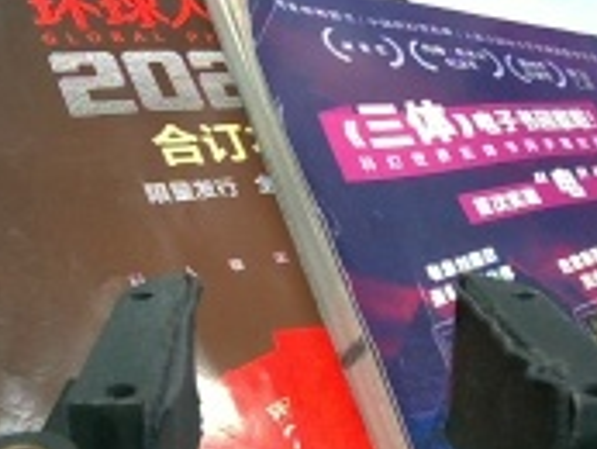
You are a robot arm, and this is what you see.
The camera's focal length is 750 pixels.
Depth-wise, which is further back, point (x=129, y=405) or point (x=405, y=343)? point (x=405, y=343)
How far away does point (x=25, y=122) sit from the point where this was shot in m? 0.181 m
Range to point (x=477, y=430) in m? 0.093 m
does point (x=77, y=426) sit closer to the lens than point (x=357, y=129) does yes
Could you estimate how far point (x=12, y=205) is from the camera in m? 0.165 m
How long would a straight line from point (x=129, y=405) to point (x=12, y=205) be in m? 0.108 m
